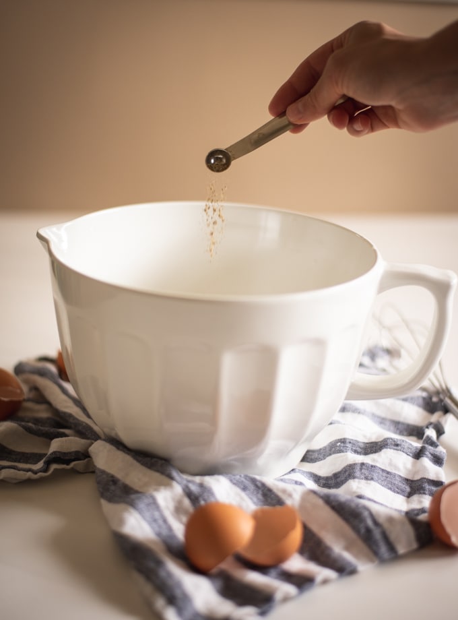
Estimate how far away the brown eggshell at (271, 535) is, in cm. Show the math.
Edge pixels: (241, 550), (298, 549)
True size ~ 4.0 cm
Apparent size = sqrt((298 - 241)**2 + (550 - 549)**2) = 57 px
Focal length ~ 630 px
Distance from the camera = focal length * true size / apparent size = 630 * 4.0 / 57 = 44.2 cm
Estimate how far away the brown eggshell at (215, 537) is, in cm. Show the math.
Edge pixels: (212, 501), (212, 570)
True size ~ 4.8 cm
Apparent size = 570 - 501 = 69 px
Distance from the camera = focal length * true size / apparent size = 630 * 4.8 / 69 = 43.8 cm
